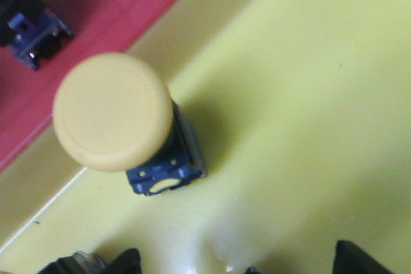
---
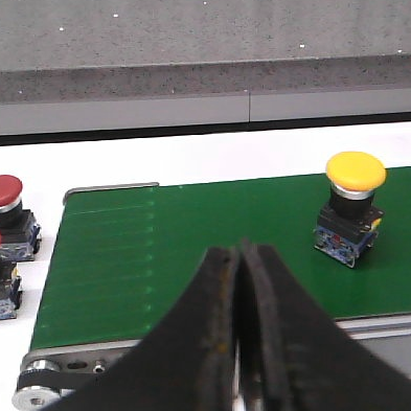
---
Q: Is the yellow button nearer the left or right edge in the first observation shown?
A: left
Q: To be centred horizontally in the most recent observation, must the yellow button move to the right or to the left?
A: left
